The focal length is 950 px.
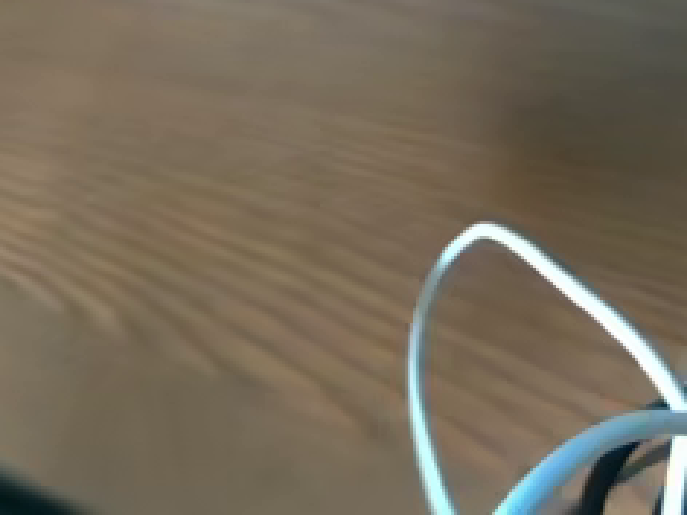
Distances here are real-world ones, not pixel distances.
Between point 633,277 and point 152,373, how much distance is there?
9.86 inches

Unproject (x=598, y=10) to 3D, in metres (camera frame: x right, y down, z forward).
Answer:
(0.107, -0.103, 0.399)

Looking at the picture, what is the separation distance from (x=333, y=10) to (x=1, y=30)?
305mm

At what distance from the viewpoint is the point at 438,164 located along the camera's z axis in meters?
0.420

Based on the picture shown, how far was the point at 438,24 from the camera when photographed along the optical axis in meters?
0.449

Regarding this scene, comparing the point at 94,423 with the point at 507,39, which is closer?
the point at 507,39

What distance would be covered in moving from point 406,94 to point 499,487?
0.191 meters

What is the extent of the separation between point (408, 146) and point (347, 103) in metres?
0.049

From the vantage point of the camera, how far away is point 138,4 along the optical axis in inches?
23.60

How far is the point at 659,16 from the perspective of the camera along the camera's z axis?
1.250ft

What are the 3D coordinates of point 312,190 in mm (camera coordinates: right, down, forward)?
(-14, -31, 460)

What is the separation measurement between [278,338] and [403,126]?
114mm

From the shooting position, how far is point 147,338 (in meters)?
0.495

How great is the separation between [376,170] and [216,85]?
13.3 centimetres

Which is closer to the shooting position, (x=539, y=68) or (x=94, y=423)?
(x=539, y=68)

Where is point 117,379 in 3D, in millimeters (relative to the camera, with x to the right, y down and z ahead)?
(-117, 64, 497)

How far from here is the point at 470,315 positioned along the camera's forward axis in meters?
0.384

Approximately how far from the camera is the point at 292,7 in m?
0.515

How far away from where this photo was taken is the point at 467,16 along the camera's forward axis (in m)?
0.441

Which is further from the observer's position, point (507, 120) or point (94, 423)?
point (94, 423)

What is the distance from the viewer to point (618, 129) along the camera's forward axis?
374mm
